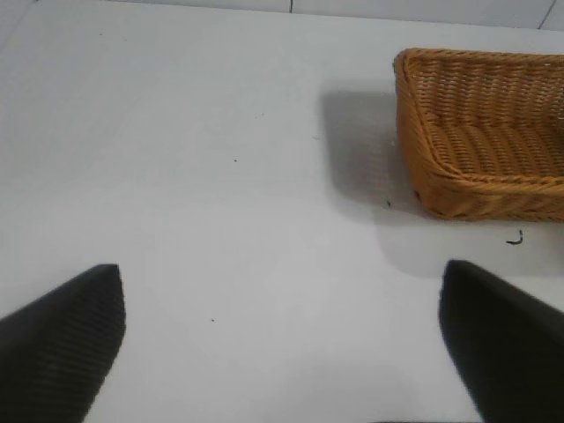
camera-to-spot at pixel [27, 292] distance: 406 millimetres
camera-to-spot at pixel [432, 306] distance: 426 millimetres
camera-to-spot at pixel [540, 194] distance: 401 millimetres
